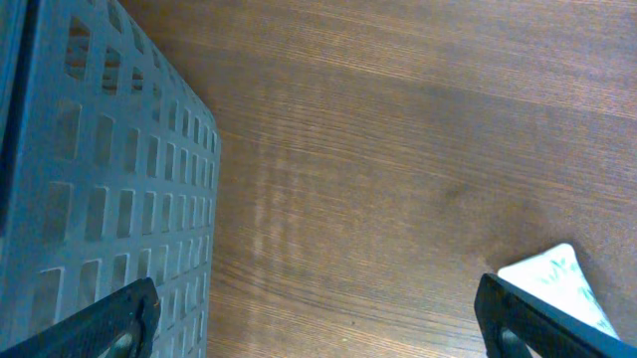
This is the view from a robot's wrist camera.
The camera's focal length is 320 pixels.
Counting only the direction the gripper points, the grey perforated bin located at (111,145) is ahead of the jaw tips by 3.4 in.
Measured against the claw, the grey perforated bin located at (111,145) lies left.
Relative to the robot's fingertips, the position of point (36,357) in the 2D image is lower.
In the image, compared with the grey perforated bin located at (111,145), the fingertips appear lower.
